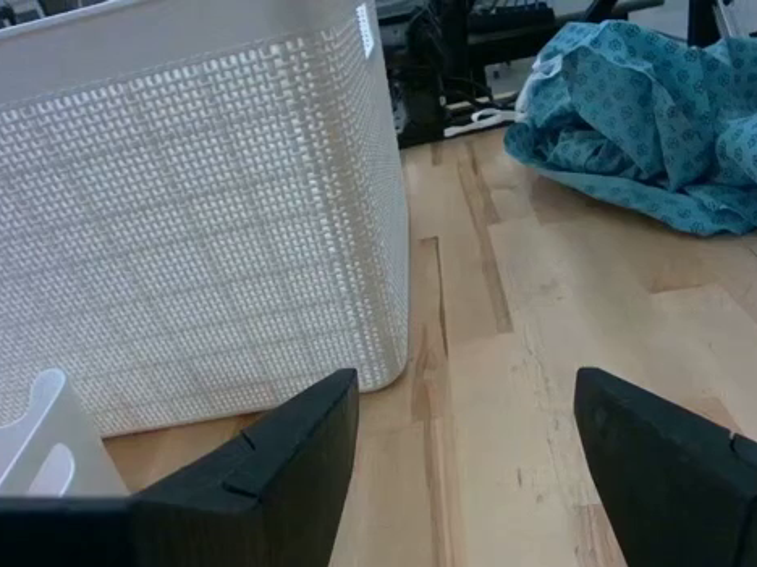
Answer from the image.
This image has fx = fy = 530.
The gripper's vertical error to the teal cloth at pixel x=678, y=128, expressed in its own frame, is 4.1 cm up.
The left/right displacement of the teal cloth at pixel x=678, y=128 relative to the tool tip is 17.5 cm to the right.
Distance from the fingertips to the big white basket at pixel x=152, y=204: 20.8 cm.
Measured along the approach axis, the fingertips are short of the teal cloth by 30.1 cm.
